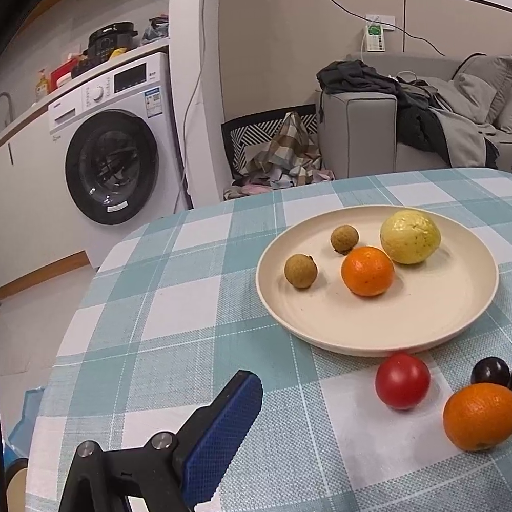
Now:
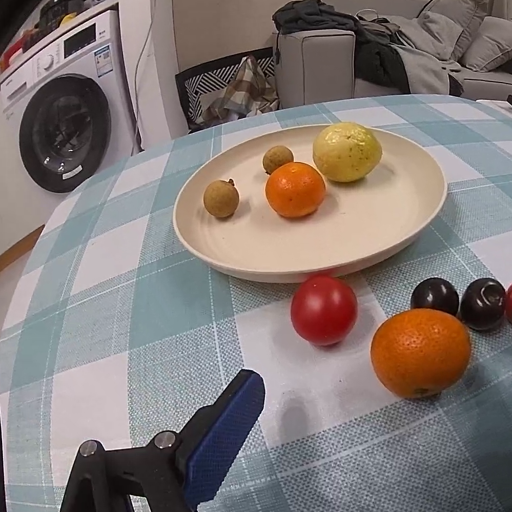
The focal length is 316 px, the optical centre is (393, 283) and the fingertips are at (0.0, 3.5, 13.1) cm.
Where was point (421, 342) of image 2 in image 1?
[486, 409]
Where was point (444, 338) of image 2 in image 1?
[503, 405]
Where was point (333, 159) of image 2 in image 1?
[401, 245]
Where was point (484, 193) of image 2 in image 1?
out of view
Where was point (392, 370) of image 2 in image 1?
[462, 430]
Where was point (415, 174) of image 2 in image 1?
[469, 259]
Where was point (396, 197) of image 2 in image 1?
[454, 280]
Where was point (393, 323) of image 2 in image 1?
[463, 395]
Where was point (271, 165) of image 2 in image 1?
[339, 244]
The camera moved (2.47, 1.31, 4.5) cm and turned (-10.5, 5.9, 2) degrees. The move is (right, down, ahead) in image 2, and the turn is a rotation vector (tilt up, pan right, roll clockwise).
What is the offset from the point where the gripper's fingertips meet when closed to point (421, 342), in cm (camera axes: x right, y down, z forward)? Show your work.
Same point in image 1: (486, 409)
Lens distortion: too large to triangulate
Estimated depth ~ 13.7 cm
Right of the camera = (x - centre x) * depth / focal length = (421 - 393) * 13.7 / 316 = 1.2 cm
Down from the camera = (y - centre y) * depth / focal length = (342 - 283) * 13.7 / 316 = 2.6 cm
From the fingertips = (right, down, depth) - fingertips = (1.2, 2.6, 13.7) - (0.0, 3.5, 13.1) = (1.2, -0.9, 0.6) cm
Between the fingers? maybe
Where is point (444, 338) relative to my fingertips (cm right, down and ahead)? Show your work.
Same point in image 1: (503, 405)
Lens distortion: too large to triangulate
Estimated depth ~ 13.9 cm
Right of the camera = (x - centre x) * depth / focal length = (444 - 393) * 13.9 / 316 = 2.2 cm
Down from the camera = (y - centre y) * depth / focal length = (338 - 283) * 13.9 / 316 = 2.4 cm
From the fingertips = (right, down, depth) - fingertips = (2.2, 2.4, 13.9) - (0.0, 3.5, 13.1) = (2.2, -1.1, 0.8) cm
Between the fingers? maybe
